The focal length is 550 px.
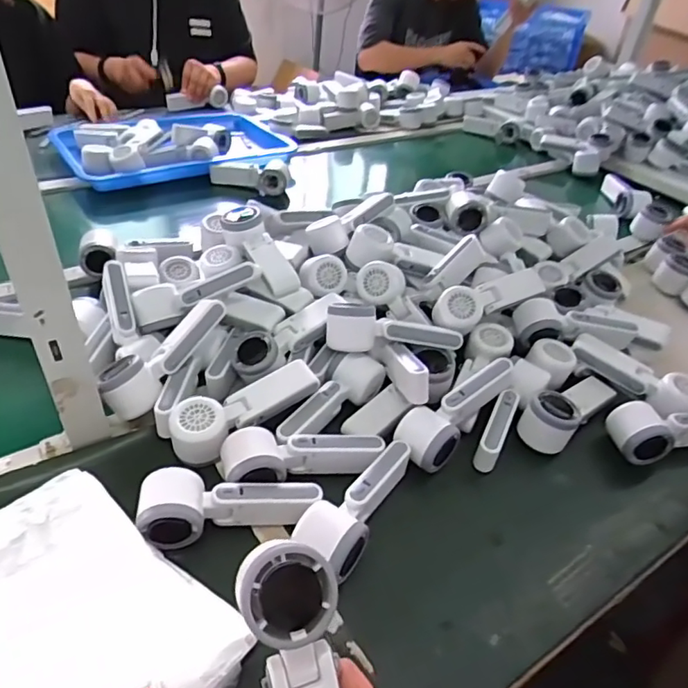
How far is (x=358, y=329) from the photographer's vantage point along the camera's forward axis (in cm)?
66.9

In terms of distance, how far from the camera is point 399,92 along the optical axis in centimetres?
165.2

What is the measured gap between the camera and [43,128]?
128.7 centimetres

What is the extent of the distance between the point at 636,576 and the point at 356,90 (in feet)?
4.376

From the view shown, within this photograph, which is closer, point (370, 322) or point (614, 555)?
point (614, 555)

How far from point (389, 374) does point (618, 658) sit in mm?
1012

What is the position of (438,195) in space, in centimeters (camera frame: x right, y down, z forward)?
(15.6, -24.5, 90.6)

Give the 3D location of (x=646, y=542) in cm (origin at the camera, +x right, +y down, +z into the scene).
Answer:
(31.6, 20.8, 57.6)

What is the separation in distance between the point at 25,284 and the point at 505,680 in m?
0.518

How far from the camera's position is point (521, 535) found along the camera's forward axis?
57.8cm

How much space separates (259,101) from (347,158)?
0.918ft

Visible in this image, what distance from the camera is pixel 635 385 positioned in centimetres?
70.0

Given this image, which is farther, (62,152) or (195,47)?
(195,47)

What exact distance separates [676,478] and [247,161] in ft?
3.061

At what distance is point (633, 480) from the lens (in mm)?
644

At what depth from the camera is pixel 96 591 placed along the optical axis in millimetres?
436

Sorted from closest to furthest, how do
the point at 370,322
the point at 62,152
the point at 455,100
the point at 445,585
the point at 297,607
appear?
the point at 297,607, the point at 445,585, the point at 370,322, the point at 62,152, the point at 455,100

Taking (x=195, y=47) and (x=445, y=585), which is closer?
(x=445, y=585)

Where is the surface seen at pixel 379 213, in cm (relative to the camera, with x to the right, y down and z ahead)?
(5.6, -20.6, 86.5)

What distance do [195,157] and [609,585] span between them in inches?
41.49

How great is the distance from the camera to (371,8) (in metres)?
1.772

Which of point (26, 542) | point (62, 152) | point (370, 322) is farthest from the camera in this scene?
point (62, 152)

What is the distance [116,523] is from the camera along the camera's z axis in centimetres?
47.8
